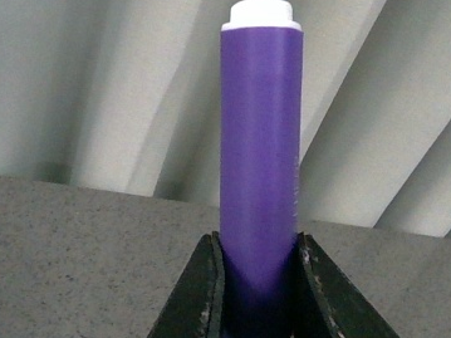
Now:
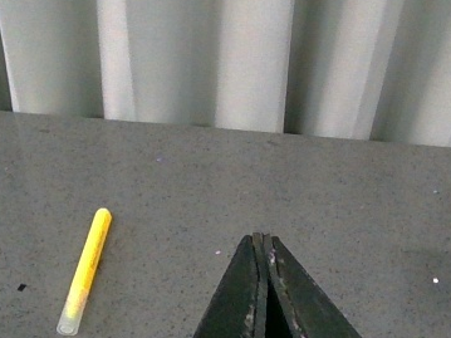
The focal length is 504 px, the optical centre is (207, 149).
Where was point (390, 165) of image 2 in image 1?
[6, 223]
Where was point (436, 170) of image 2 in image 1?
[79, 236]
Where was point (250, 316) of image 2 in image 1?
on the gripper
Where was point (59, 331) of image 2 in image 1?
out of view
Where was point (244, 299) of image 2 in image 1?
on the gripper
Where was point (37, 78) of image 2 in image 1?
out of view
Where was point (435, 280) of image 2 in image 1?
out of view
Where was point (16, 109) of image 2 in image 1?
out of view
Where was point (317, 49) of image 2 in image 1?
out of view
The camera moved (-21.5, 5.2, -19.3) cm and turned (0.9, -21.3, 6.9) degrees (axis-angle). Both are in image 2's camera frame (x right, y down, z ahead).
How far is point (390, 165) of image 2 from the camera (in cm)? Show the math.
Same point in image 1: (6, 223)
Lens distortion: small
With the camera's turn undone = (6, 223) rotated by (-0.9, 21.3, -6.9) degrees = (212, 237)
Disparity in x = 212 - 390 = -178 px
Pixels from centre = 212 - 207 = 5 px
Depth = (focal length * move right - pixels from centre * move ahead) / disparity = (504 * (-21.5) - 5 * (-19.3)) / (-178) = (-10836 - (-96.5)) / (-178) = -10739.5 / (-178) = 60.3 cm
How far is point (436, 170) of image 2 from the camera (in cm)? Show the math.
Same point in image 1: (79, 236)
Lens distortion: small
With the camera's turn undone = (79, 236) rotated by (-0.9, 21.3, -6.9) degrees = (280, 246)
Disparity in x = 280 - 436 = -156 px
Pixels from centre = 280 - 207 = 73 px
Depth = (focal length * move right - pixels from centre * move ahead) / disparity = (504 * (-21.5) - 73 * (-19.3)) / (-156) = (-10836 - (-1408.9)) / (-156) = -9427.1 / (-156) = 60.4 cm
